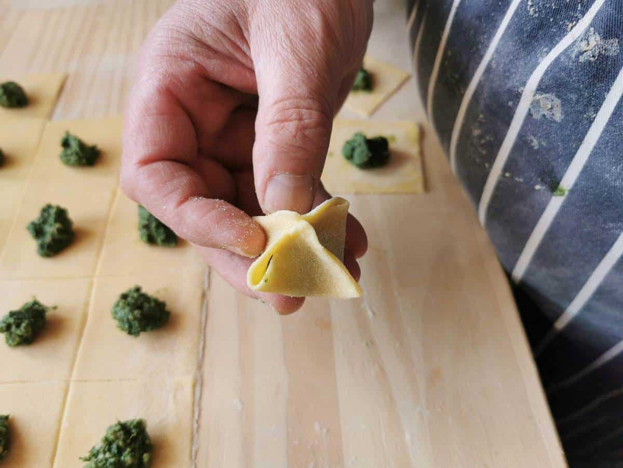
the folded fagottini pasta z-depth:
222 millimetres.
viewer distance to the mound of green filling @ (139, 312):
287 millimetres.
camera depth of the point at (316, 90):
233 millimetres.
range to the square of pasta dough @ (149, 345):
292 millimetres.
the point at (302, 158) distance to camera:
229 millimetres.
the point at (321, 308) z-depth:
304 millimetres.
camera range to the point at (8, 192):
348 millimetres.
